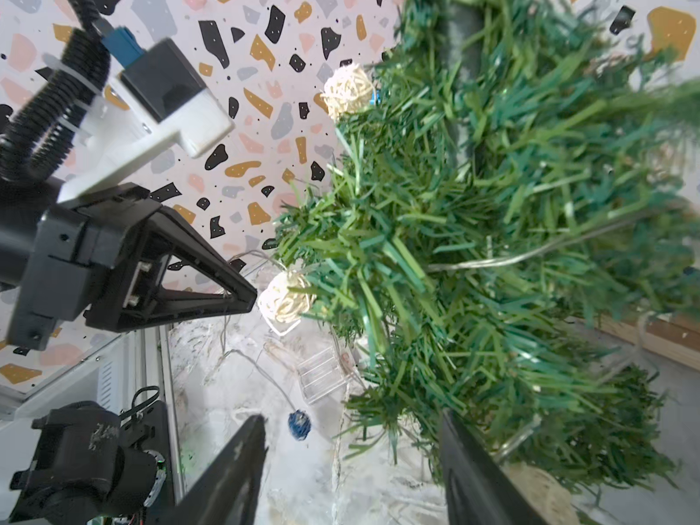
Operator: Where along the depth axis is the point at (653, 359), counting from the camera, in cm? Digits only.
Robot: 31
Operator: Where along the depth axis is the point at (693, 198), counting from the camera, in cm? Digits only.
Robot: 40
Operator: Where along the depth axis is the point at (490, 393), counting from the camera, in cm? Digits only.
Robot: 13
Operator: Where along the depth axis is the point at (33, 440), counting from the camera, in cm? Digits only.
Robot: 28
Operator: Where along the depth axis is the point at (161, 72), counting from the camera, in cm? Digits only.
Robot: 14
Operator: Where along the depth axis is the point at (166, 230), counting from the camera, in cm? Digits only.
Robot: 16
